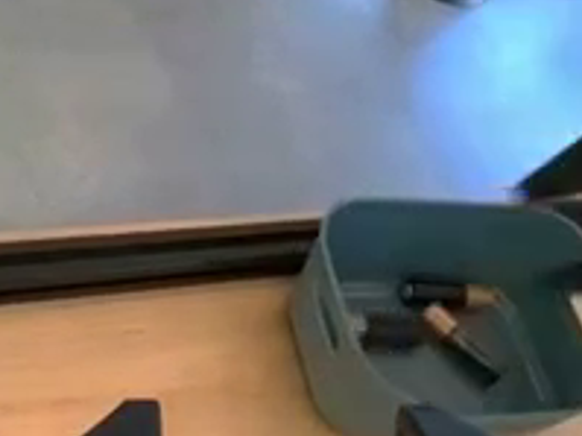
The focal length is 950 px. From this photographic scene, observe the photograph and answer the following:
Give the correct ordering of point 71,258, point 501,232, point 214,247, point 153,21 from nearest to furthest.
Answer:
1. point 71,258
2. point 214,247
3. point 501,232
4. point 153,21

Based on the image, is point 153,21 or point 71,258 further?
point 153,21

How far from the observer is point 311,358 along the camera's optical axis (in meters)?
0.424

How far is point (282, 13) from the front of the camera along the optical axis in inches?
82.45

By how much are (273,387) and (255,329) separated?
31mm

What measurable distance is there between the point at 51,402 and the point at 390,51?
6.119ft

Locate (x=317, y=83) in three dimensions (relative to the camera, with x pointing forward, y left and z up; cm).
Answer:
(199.5, -4.5, 27.4)

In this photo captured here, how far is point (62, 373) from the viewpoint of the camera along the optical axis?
1.273 ft

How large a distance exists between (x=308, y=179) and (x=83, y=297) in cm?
139.5

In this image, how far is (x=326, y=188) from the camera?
5.931 ft

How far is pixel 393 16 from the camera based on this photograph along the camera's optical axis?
225.8cm

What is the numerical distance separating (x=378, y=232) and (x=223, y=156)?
130.3 centimetres

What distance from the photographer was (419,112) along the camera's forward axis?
81.54 inches

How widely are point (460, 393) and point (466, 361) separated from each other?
0.063 ft

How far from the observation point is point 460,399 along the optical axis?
466 millimetres

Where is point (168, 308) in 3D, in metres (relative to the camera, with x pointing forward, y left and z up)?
(0.430, 0.057, -0.042)

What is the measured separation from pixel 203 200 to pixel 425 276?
1.187 meters

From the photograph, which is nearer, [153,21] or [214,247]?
[214,247]

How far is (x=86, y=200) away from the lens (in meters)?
1.546

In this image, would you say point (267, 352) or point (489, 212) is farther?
point (489, 212)

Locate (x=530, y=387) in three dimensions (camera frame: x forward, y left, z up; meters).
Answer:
(0.486, -0.117, -0.085)

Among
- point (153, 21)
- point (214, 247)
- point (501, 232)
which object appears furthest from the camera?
point (153, 21)

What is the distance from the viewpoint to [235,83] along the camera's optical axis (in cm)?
189.0
